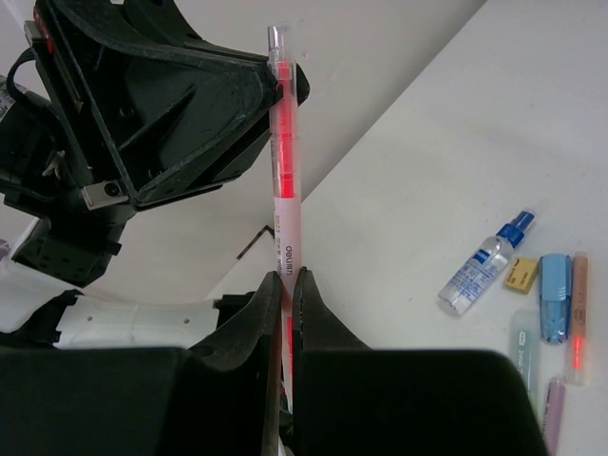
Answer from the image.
A curtain drawn across the picture starting from the left side would cover which first, the pen at 283,113 or the blue marker at 556,265? Answer: the pen
If the pen at 283,113 and the bottle at 482,268 were towed in a line straight toward the camera, would the pen at 283,113 be in front? Answer: yes
Which of the two gets the smaller horizontal pixel coordinate, the pen at 283,113 or the bottle at 482,268? Answer: the pen
Which of the pen at 283,113 or the bottle at 482,268 leaves more empty space between itself and the top of the image? Answer: the bottle
To focus on the blue marker at 556,265 instead of the pen at 283,113, should a photographer set the lens farther or nearer? Answer: farther
Which side edge of the image, left or right, would the blue marker at 556,265 reach first if pushed sideways along the shortest route out? Answer: right
